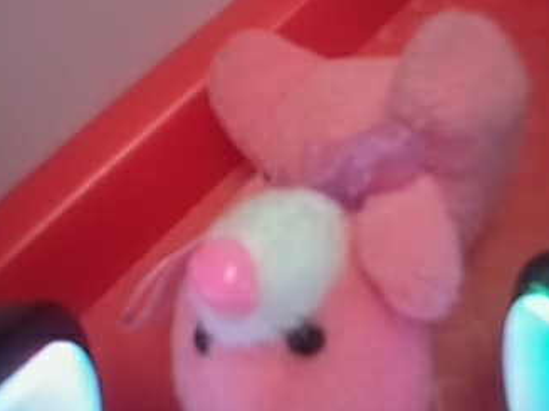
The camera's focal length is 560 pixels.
Say the depth of the spot at (326, 237).
1) 4 centimeters
2) 6 centimeters
3) 2 centimeters
=> 2)
Say the depth of the spot at (170, 384).
1) 2 centimeters
2) 4 centimeters
3) 9 centimeters
=> 3)
Which is nearer in depth, the spot at (492, 277) or the spot at (390, 103)?
1) the spot at (492, 277)
2) the spot at (390, 103)
=> 2)
Of the spot at (311, 98) and the spot at (536, 4), which one is farther from the camera?
1) the spot at (536, 4)
2) the spot at (311, 98)
=> 1)
How far are the spot at (197, 213) and the bunny at (306, 353) from each other?
1) 7 centimeters
2) 5 centimeters
=> 2)
Need depth of the bunny at (306, 353) from the camera.
1) 6 centimeters
2) 29 centimeters
3) 10 centimeters
4) 17 centimeters
=> 1)
Could you estimate how far the spot at (197, 213) is from the camera?
1) 5 centimeters
2) 10 centimeters
=> 2)
